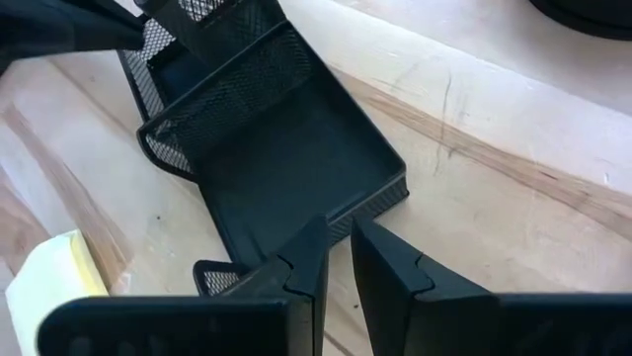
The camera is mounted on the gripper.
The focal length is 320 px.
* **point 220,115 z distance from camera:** 20 cm
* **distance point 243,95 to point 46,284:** 19 cm
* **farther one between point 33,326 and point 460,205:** point 33,326
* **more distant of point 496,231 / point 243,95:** point 243,95
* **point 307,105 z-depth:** 20 cm
